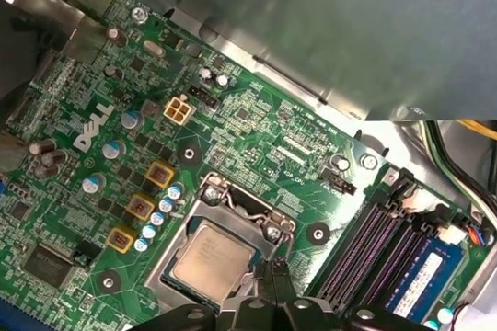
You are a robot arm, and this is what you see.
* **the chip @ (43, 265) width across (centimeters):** 2.1
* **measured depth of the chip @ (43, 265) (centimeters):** 17.5
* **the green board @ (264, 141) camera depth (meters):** 0.180
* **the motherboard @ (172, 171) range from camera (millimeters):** 172
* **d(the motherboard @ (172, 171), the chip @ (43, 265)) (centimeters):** 7.9
